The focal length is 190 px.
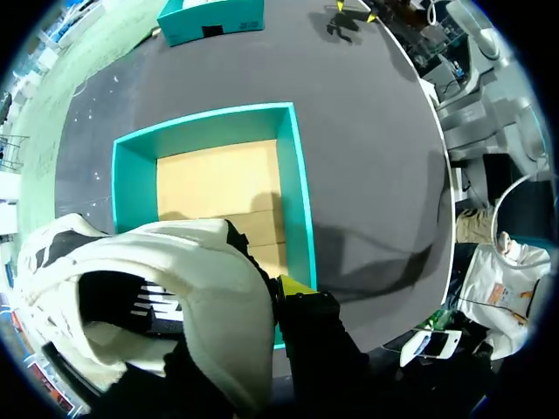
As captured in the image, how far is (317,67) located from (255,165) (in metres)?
0.333

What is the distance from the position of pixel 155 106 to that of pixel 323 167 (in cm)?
44.3

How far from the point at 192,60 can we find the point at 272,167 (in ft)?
1.292

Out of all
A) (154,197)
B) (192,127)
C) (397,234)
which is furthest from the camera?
(397,234)

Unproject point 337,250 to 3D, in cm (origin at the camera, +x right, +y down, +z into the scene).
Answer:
(14.2, 9.3, 38.6)

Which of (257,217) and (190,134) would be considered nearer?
(190,134)

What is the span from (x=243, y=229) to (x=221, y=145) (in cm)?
17.6

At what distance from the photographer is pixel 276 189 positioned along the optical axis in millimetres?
366

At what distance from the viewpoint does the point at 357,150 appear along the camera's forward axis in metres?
0.390

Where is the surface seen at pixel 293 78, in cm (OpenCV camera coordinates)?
(4.9, -32.6, 37.5)

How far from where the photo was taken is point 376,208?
39.6 cm

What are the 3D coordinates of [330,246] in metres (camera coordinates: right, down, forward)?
(0.124, 0.082, 0.385)

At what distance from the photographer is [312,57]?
0.380 meters

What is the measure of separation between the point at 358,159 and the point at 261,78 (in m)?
0.306

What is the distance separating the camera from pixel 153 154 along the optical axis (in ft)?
1.004

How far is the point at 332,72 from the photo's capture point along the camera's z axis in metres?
0.385

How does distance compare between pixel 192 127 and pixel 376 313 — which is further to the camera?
pixel 376 313

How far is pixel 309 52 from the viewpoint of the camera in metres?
0.379

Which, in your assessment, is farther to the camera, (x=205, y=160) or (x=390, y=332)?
(x=390, y=332)

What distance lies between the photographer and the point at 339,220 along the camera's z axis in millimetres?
386

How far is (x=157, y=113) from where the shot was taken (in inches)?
13.54

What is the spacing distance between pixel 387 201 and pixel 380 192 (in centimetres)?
3.1

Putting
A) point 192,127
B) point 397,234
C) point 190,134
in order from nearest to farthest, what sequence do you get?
point 192,127 < point 190,134 < point 397,234
